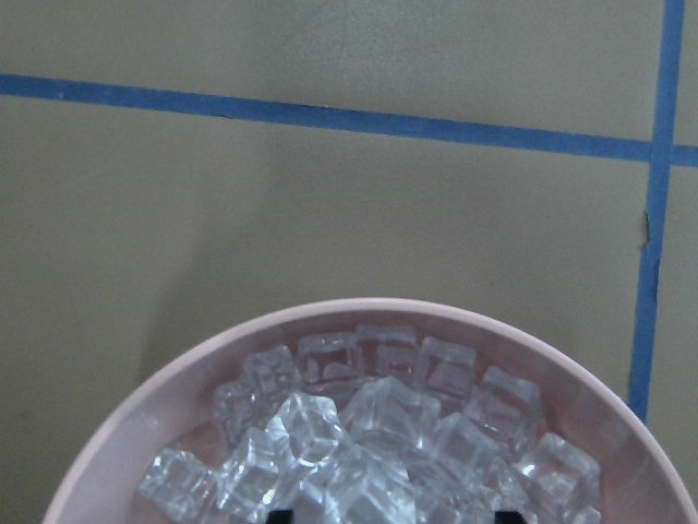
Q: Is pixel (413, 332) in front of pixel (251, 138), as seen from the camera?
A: Yes.
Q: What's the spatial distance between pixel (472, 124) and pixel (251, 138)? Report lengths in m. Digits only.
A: 0.106
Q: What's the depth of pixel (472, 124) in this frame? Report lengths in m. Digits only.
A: 0.242
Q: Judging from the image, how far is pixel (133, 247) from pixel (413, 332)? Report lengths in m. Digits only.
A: 0.143
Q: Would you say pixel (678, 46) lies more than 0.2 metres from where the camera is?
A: Yes.
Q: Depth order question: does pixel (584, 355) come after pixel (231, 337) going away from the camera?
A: Yes.
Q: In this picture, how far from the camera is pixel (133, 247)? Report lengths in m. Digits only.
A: 0.240
